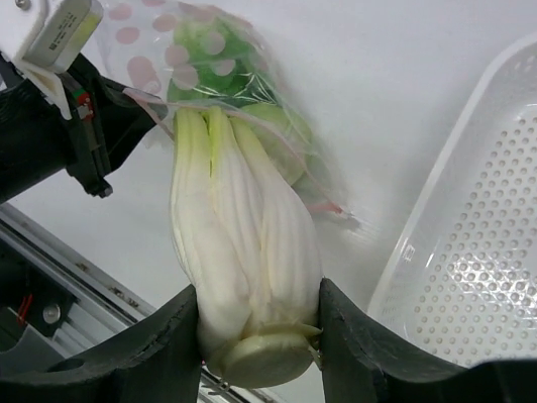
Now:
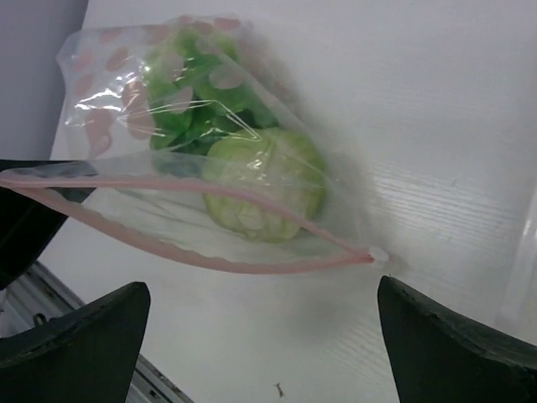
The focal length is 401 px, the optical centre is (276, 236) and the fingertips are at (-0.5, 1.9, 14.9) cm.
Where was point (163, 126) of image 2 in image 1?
[205, 82]
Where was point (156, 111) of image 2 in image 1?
[202, 70]
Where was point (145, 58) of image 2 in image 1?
[192, 29]
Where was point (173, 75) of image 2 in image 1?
[215, 48]
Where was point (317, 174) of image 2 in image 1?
[311, 147]
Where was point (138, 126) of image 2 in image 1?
[182, 78]
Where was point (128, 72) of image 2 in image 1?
[175, 36]
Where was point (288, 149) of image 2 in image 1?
[297, 128]
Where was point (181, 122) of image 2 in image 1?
[223, 82]
